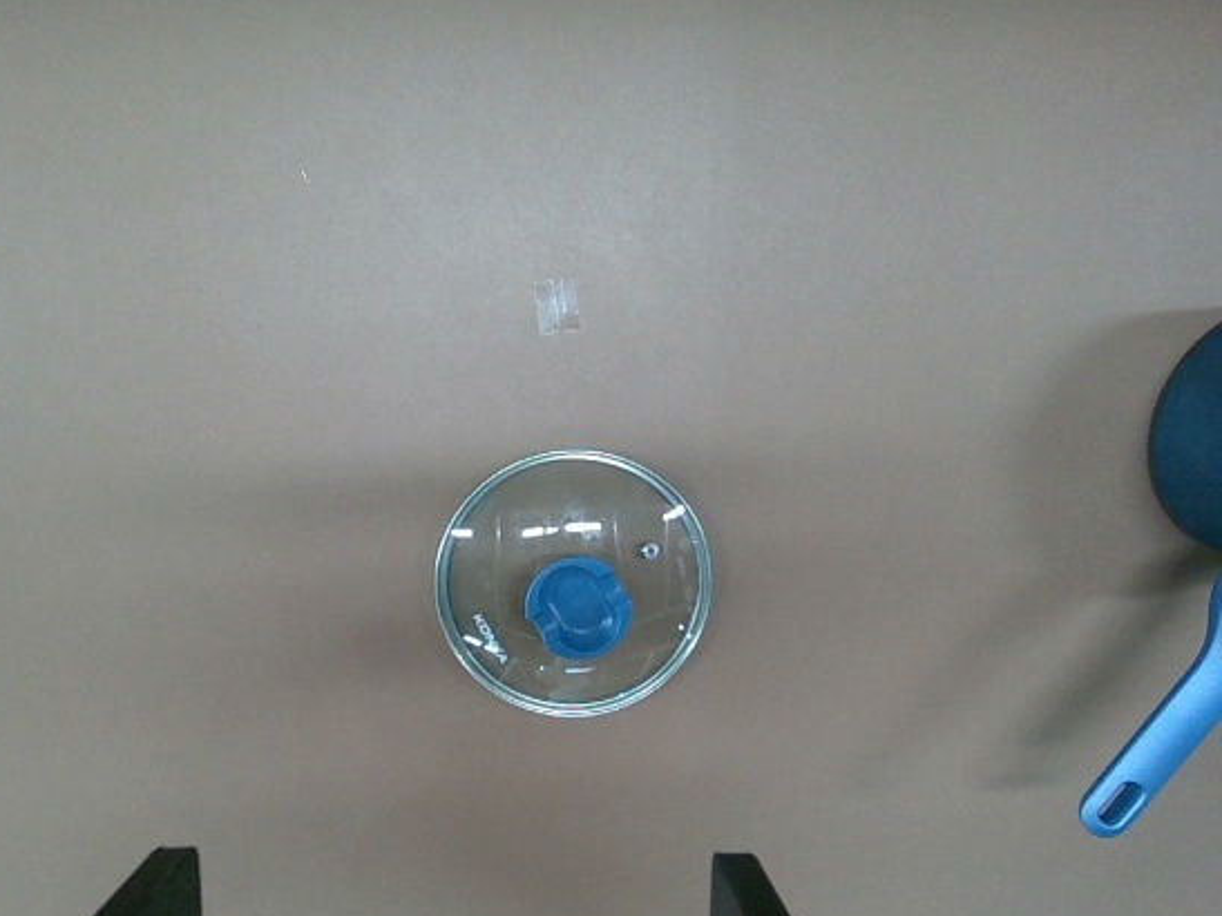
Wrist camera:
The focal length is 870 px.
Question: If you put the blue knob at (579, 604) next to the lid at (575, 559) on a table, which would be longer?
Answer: the lid

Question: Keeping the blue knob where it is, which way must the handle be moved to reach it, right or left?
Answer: left

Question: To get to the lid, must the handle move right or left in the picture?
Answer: left

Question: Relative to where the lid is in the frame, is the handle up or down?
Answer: down

